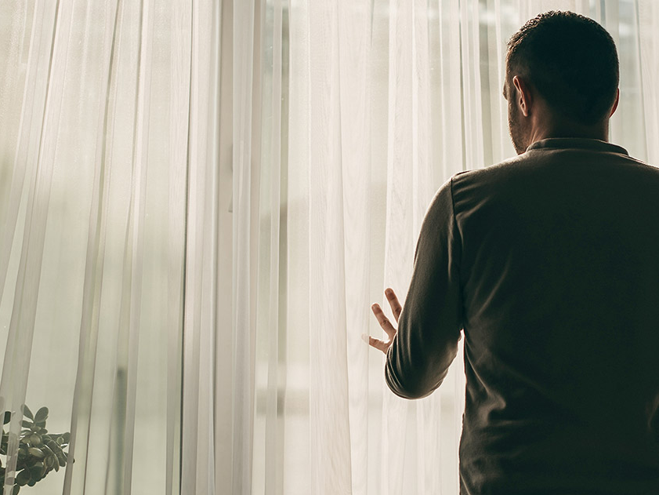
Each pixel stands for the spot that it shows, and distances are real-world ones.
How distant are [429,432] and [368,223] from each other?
506 millimetres

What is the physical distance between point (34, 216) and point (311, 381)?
723mm

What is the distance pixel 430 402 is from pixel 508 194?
0.92m

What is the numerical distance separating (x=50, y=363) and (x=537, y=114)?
1.27m

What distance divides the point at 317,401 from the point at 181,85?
0.80 meters

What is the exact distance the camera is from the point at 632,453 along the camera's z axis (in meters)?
0.84

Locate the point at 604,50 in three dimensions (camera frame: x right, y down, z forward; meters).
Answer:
(0.36, -0.26, 0.97)

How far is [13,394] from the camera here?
1746mm

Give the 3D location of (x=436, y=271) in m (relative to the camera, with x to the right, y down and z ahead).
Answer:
(0.14, 0.03, 0.96)

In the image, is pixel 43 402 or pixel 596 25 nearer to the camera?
pixel 596 25

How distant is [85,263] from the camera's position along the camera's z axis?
183cm

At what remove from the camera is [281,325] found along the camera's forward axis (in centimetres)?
180

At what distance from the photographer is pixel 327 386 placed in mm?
1733

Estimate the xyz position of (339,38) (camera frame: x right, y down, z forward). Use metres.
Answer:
(0.03, -0.51, 1.86)

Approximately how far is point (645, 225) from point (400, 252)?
0.90 meters

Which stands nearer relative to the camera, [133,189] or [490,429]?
[490,429]

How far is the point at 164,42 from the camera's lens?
1.89 meters

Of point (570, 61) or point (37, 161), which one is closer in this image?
point (570, 61)

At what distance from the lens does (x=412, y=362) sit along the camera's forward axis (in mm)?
985

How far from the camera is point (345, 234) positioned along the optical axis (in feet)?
5.91

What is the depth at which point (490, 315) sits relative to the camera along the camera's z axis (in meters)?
0.91
